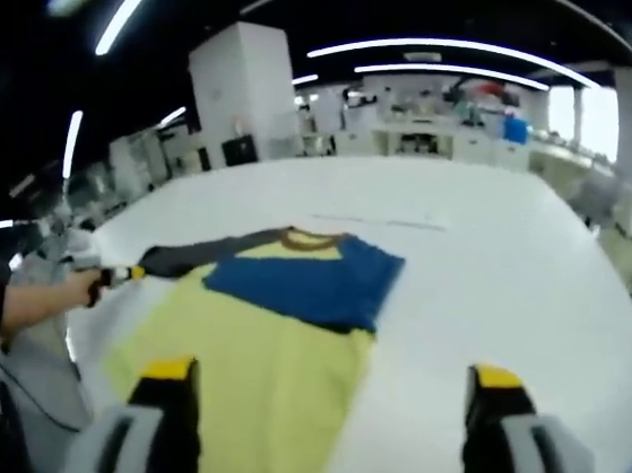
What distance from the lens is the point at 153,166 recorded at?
4.910 metres

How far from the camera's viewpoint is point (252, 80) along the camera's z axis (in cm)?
242.3

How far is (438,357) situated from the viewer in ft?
0.651

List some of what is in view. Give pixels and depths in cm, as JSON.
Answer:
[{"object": "garment", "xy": [280, 301], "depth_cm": 31.0}]

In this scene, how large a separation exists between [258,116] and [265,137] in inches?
11.30

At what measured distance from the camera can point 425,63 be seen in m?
4.590

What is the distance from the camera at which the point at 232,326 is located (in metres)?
0.285

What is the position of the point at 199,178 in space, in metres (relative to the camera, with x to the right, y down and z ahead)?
(-0.759, -0.386, 1.387)

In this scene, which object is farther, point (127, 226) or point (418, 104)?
point (418, 104)

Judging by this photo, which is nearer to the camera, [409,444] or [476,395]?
[476,395]

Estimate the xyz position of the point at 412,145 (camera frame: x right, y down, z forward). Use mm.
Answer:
(1965, -1949, 4406)

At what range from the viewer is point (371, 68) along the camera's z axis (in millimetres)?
5175

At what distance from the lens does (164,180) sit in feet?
17.217

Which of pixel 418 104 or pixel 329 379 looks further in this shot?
pixel 418 104

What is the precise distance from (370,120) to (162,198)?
2.081 meters

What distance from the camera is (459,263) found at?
12.50 inches

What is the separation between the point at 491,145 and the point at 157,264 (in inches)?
98.90

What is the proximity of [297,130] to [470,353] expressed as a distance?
9.017 ft
